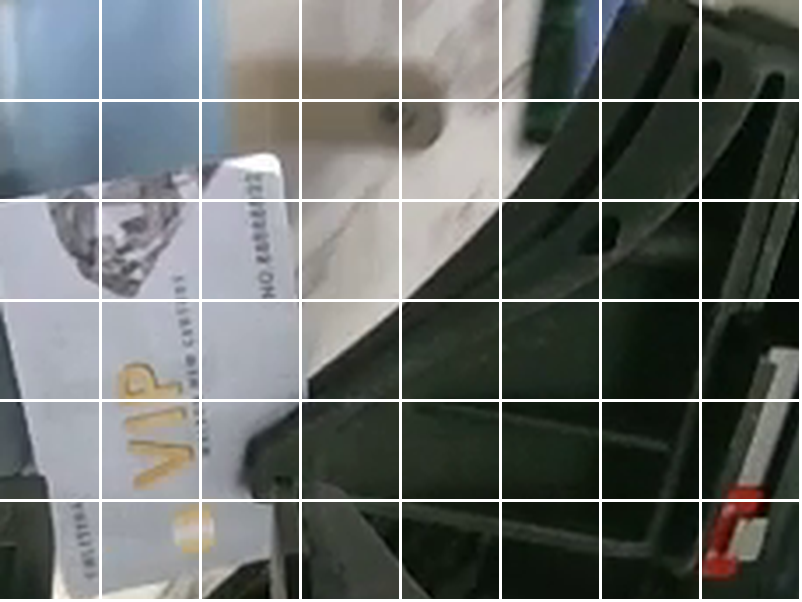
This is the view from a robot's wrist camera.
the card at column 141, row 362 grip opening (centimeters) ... 5
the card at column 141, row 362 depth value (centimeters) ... 26
